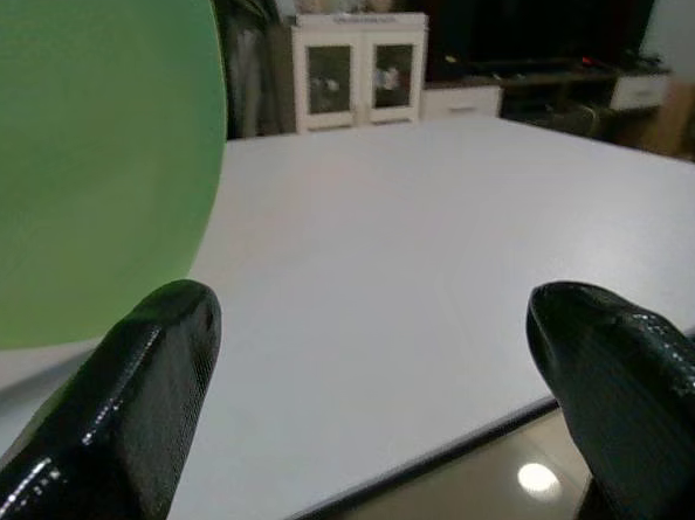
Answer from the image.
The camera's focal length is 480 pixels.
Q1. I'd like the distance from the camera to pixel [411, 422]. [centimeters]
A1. 24.7 cm

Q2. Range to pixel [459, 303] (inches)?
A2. 13.8 in

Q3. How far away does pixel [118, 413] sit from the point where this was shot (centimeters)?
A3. 6.0 cm

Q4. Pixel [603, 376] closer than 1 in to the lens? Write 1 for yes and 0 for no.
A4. 0

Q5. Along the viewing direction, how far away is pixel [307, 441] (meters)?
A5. 0.234 m

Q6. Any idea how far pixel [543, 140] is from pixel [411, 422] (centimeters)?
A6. 76.2 cm

